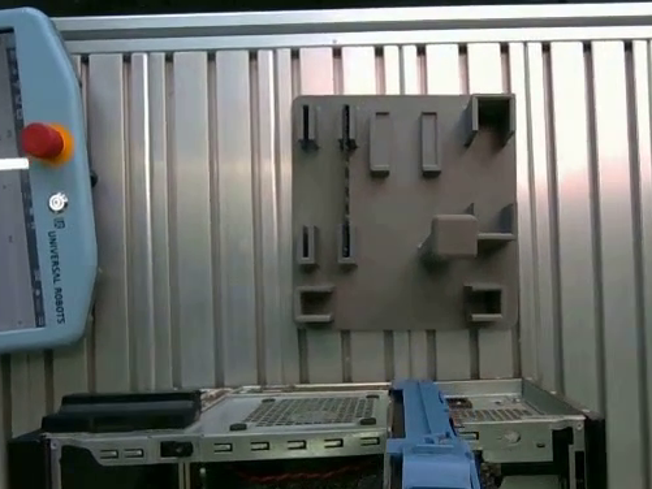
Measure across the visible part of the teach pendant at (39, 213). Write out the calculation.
Physical span ≈ 28.8 cm
Opposite edges: (39, 12), (39, 347)
Apparent span = 347 − 12 = 335 px
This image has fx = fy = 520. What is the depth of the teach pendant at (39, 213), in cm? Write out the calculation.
Depth = focal length × physical span ÷ apparent span = 520 × 28.8 ÷ 335 = 44.7 cm
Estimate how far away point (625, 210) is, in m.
0.485
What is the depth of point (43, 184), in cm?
43.5
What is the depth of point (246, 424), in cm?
32.3
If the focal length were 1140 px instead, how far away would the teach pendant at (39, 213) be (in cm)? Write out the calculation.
Depth = focal length × physical span ÷ apparent span = 1140 × 28.8 ÷ 335 = 98.0 cm
